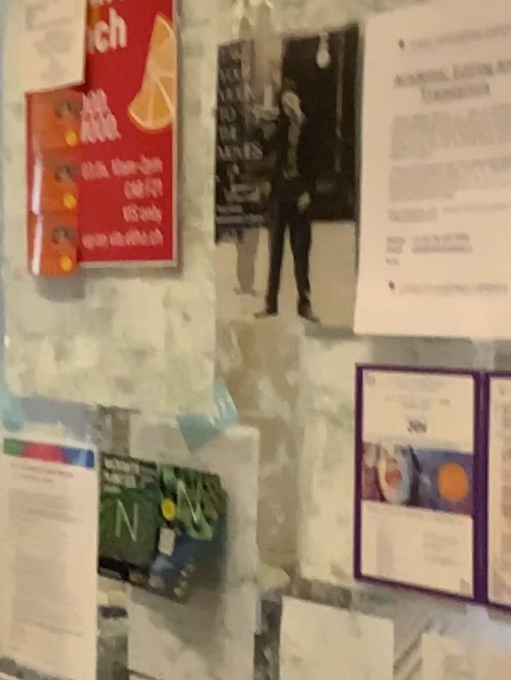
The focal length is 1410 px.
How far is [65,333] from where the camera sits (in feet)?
5.74

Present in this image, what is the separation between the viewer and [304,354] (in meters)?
1.41

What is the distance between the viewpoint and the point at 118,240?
1637 mm

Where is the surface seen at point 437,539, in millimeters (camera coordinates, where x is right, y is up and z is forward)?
(165, -183, 1299)

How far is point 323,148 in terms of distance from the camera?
1387 mm

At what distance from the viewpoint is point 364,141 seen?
1342 millimetres

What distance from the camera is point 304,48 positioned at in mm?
1405

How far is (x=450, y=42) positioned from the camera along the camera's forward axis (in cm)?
127

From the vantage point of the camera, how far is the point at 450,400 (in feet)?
4.17

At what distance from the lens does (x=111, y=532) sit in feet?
5.38
